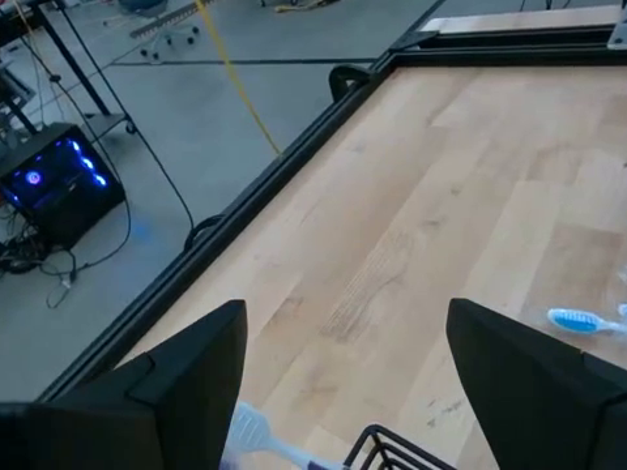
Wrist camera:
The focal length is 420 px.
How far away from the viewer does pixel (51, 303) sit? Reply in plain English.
Pixel (51, 303) lies at roughly 199 cm from the camera.
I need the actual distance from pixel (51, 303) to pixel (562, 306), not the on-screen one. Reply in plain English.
Measured in 3D, the distance from pixel (51, 303) to pixel (562, 306) is 223 cm.
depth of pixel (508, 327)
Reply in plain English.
The range from the camera to pixel (508, 327) is 9 cm.
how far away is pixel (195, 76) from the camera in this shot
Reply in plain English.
The distance from the camera to pixel (195, 76) is 373 cm.
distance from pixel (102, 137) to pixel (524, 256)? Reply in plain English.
Taking depth into account, pixel (102, 137) and pixel (524, 256) are 351 cm apart.
